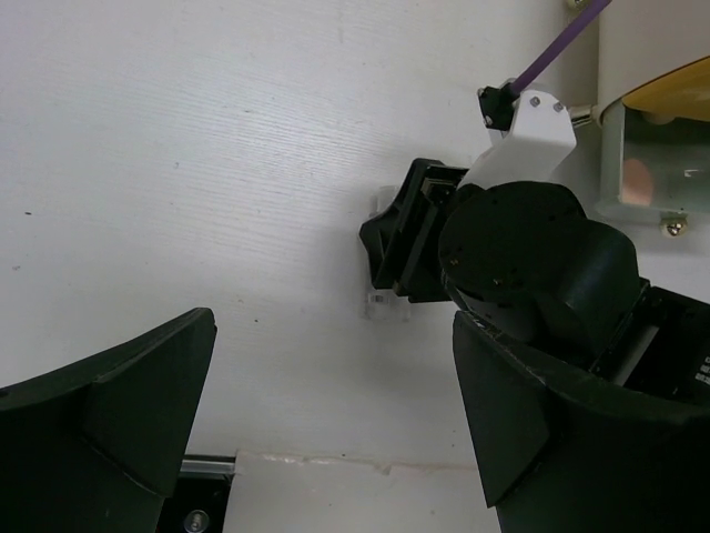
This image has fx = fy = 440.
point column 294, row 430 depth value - 387 millimeters
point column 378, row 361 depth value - 406 millimeters
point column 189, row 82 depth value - 360 millimeters
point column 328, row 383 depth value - 394 millimeters
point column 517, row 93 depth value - 246 millimeters
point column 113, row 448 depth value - 89 millimeters
